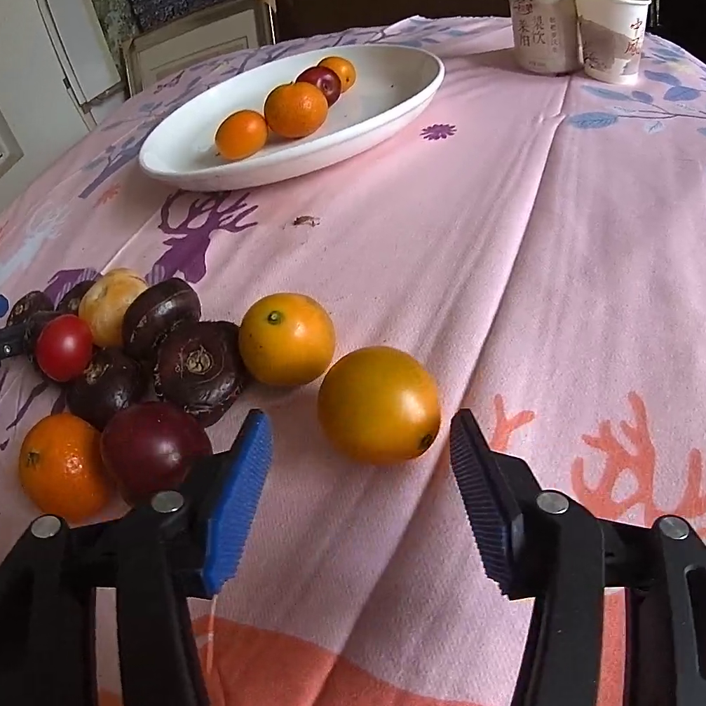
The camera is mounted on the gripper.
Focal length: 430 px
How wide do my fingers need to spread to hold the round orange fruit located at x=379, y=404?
1.4 in or so.
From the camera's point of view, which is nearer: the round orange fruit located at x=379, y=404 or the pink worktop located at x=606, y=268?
The round orange fruit is closer.
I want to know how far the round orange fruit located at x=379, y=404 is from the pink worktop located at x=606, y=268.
Looks like 4.9 in.
